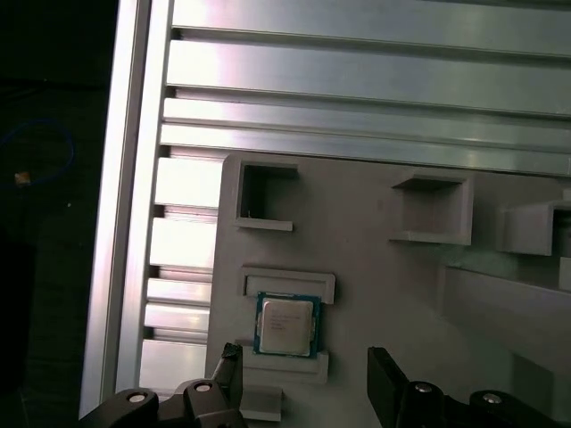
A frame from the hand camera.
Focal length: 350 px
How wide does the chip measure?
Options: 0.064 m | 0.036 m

0.036 m

